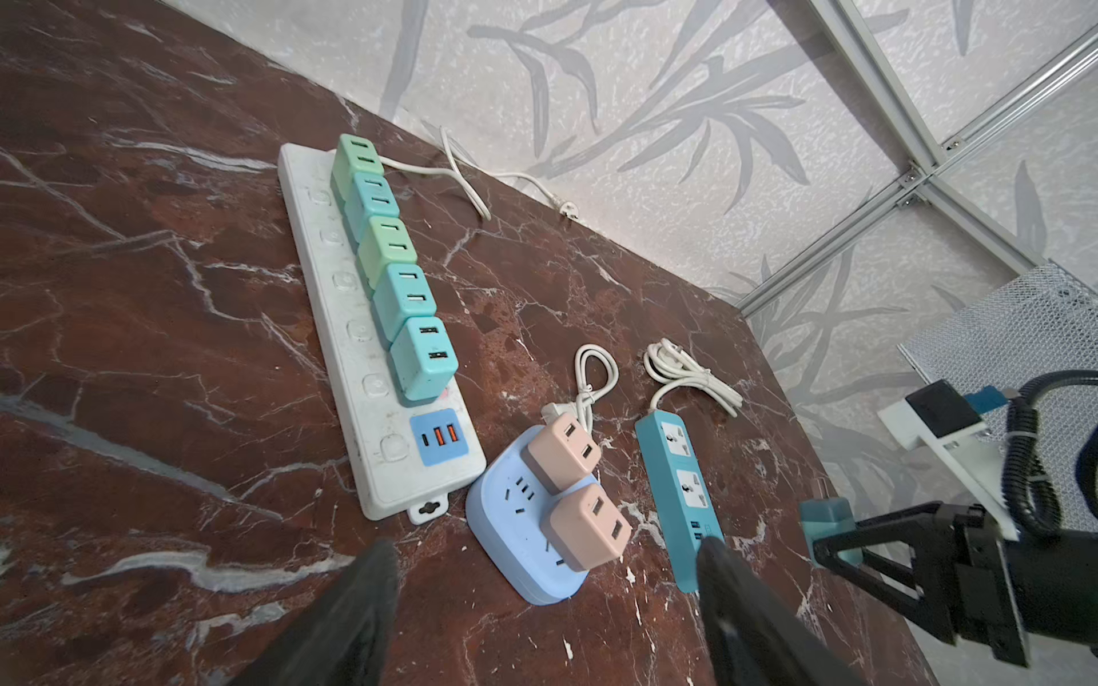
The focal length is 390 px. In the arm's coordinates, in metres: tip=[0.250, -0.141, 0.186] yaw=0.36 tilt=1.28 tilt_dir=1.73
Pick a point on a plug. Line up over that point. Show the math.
Plug: pixel (825, 518)
Spot straight below the gripper: (349, 653)
Offset right in the image ≈ 0.309 m
Offset up in the image ≈ 0.087 m
Image right, in the arm's axes = (cos(yaw), sin(yaw)) = (cos(0.36), sin(0.36)) = (0.936, 0.352)
Image up, in the arm's axes = (-sin(yaw), cos(yaw)) = (-0.352, 0.936)
Move = offset right × image right + offset up × image up = 0.309 × (0.936, 0.352) + 0.087 × (-0.352, 0.936) = (0.259, 0.190) m
Goal = tip + move = (0.250, -0.141) + (0.259, 0.190) = (0.509, 0.049) m
Distance to move = √(0.259² + 0.190²) = 0.321 m
Lined up to begin with (within 0.02 m)? 0.321 ≥ 0.02, so no
